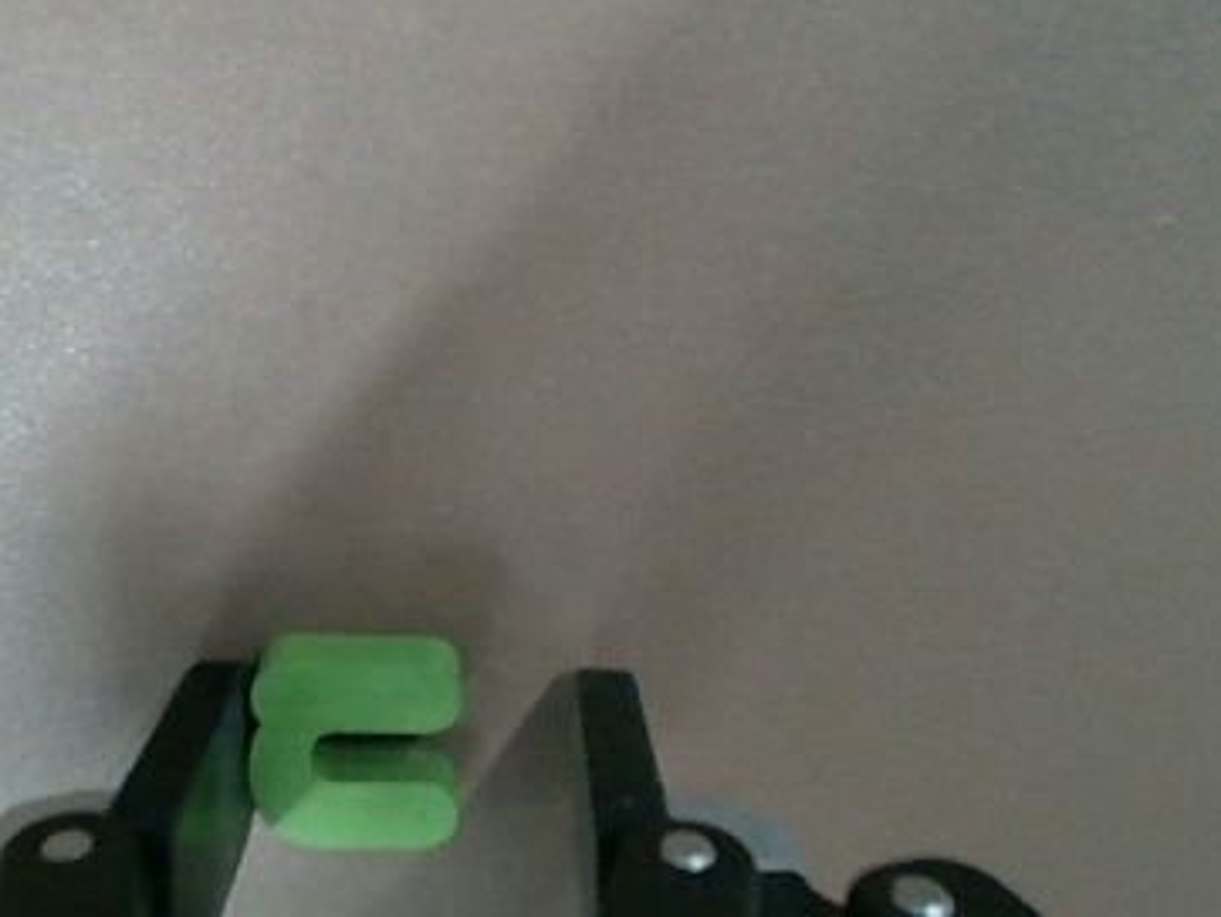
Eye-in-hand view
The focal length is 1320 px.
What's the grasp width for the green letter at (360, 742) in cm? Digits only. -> 2.3
